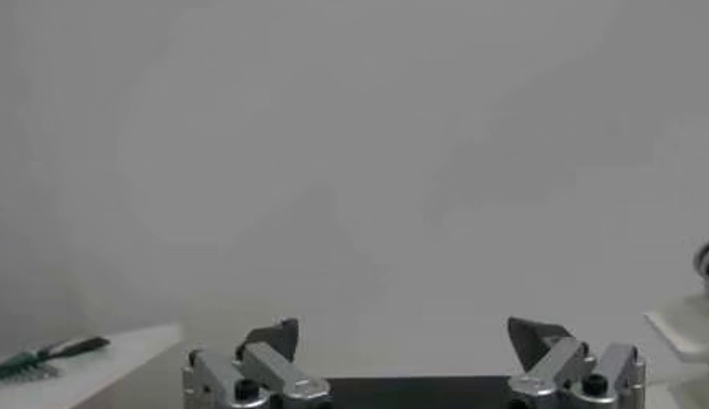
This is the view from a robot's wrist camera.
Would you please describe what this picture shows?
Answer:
A robot gripper with two open metal fingers faces a plain grey background, with a green and black item on a white surface at the left and part of another white surface at the right.
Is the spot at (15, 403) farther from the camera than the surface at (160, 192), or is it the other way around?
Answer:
surface at (160, 192)
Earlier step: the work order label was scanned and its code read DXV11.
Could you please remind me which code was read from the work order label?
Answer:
It was DXV11.
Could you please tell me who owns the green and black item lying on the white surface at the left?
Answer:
Sorry, the photo can't tell.
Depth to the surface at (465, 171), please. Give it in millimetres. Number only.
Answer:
666
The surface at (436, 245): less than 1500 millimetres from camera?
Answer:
yes
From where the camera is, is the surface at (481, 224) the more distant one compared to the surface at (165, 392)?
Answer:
no
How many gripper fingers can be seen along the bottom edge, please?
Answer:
Two.
